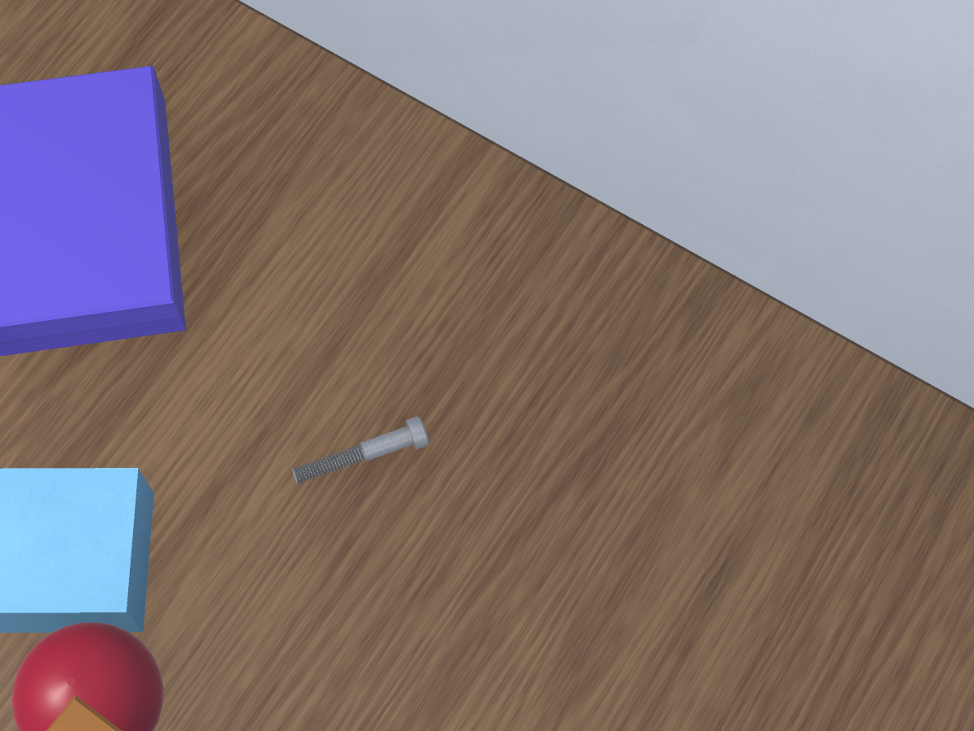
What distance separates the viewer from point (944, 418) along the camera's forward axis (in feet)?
1.579

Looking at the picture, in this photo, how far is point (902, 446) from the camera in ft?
1.568

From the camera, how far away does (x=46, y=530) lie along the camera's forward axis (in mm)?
442

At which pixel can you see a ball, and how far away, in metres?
(91, 676), 0.411 metres

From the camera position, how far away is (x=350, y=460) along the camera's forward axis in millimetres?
470

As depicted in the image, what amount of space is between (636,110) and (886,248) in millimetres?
164

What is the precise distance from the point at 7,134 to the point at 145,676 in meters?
0.180

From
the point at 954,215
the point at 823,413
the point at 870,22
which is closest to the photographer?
the point at 823,413

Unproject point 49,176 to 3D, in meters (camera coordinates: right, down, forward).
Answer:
(-0.135, -0.058, 0.487)

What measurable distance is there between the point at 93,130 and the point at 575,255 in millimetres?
156

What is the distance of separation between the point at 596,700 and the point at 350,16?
671 mm

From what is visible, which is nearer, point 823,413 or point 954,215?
point 823,413

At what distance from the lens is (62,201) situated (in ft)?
1.588

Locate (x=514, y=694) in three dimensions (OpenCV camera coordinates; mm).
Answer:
(8, 93, 449)

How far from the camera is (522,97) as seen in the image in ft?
3.233

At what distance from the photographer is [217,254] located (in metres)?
0.502

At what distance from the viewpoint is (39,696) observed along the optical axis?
41.1 cm

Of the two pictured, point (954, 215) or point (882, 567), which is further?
point (954, 215)
